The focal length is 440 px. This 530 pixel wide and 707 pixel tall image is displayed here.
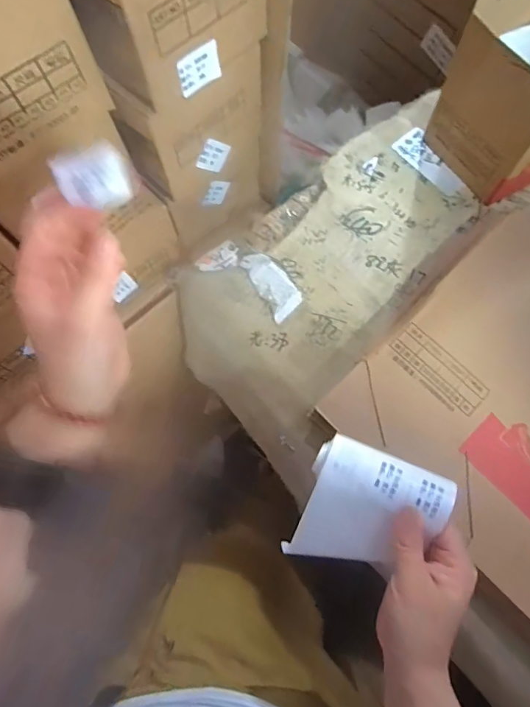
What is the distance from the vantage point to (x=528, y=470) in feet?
1.34

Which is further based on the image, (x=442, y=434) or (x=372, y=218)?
(x=372, y=218)

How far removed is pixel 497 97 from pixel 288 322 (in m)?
0.32

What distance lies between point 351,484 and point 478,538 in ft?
0.56

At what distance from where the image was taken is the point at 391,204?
536 millimetres

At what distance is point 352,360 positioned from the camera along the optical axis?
0.47 meters

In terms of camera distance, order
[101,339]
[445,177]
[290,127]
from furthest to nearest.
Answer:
[290,127] → [445,177] → [101,339]

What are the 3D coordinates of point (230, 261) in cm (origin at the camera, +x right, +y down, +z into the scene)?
(-3.9, -10.4, 49.8)

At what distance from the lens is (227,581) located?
0.52 metres

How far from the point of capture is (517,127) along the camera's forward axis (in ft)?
1.44

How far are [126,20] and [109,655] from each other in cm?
56.8

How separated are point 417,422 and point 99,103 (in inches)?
15.24

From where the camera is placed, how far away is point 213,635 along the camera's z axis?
1.548ft

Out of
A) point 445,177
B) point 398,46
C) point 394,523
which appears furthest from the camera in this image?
point 398,46

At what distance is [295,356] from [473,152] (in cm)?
31.1

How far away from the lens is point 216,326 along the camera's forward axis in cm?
49.2

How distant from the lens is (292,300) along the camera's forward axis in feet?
1.62

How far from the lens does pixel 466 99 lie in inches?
18.70

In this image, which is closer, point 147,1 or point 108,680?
point 147,1

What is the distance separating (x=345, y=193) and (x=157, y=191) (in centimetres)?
22.8

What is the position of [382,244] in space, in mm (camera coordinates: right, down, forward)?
(140, -129, 516)

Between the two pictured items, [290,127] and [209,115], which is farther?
[290,127]

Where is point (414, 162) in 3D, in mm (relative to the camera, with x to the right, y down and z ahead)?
(193, -246, 558)
